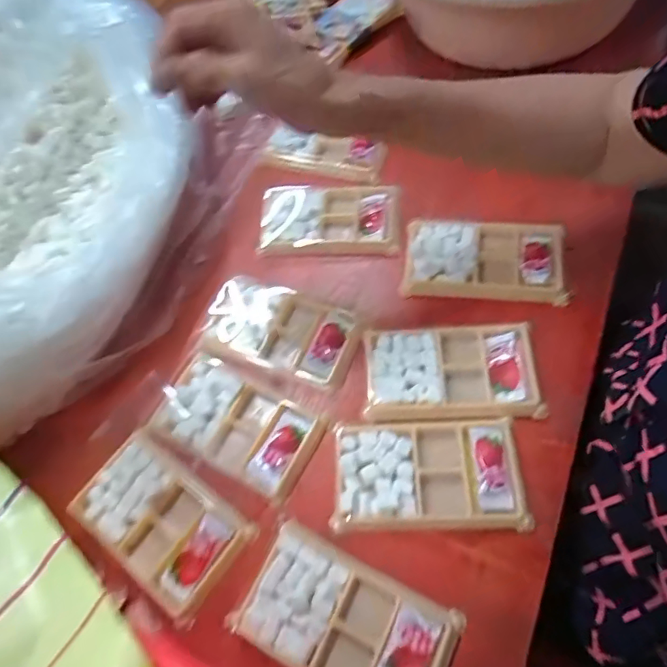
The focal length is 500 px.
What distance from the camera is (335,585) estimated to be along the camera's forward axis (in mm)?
336

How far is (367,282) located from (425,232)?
69 mm

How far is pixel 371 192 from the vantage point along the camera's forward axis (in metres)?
0.494

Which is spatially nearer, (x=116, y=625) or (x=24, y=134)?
(x=116, y=625)

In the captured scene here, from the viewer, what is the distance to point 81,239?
19.02 inches

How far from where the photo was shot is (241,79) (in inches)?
11.70

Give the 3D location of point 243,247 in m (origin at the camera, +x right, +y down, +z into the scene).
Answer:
(-0.090, -0.086, 0.503)

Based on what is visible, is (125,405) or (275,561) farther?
(125,405)

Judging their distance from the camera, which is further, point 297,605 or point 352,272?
point 352,272

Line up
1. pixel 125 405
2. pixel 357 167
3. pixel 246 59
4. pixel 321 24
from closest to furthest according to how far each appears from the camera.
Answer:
pixel 246 59, pixel 125 405, pixel 357 167, pixel 321 24

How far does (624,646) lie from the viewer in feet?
1.171

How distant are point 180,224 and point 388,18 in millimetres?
370

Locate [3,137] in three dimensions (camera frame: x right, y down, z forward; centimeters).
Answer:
(-34.7, -20.5, 53.0)

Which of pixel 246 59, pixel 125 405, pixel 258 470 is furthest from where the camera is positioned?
pixel 125 405

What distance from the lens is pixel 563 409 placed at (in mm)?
383

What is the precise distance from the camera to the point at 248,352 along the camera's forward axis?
435 millimetres

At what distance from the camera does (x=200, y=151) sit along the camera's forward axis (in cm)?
56.5

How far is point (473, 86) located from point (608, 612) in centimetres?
38.5

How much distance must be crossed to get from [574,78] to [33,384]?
46.2 centimetres

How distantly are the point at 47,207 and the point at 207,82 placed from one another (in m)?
0.310

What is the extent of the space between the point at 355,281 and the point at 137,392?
22.0cm

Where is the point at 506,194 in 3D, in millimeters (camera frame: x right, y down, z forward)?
(179, -144, 523)

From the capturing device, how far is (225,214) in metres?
0.507
